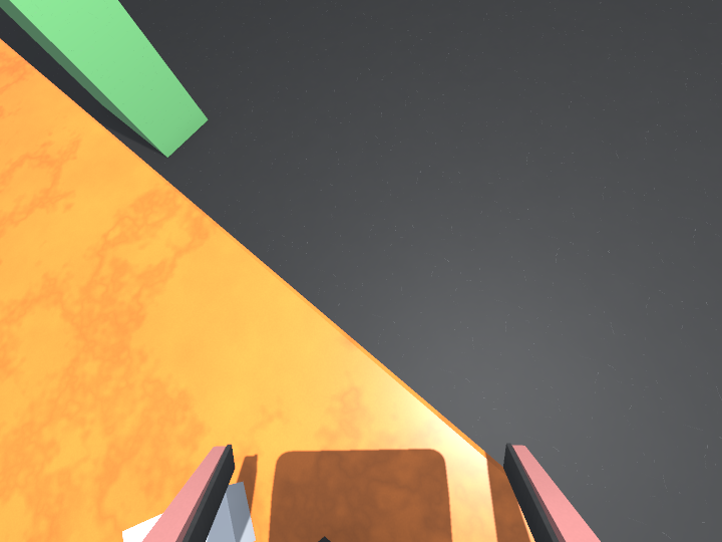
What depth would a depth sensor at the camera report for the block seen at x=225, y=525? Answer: I'd estimate 0.158 m.
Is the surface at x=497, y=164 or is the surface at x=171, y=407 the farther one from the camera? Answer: The surface at x=497, y=164 is more distant.
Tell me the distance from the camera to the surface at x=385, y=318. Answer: Depth: 0.899 m.
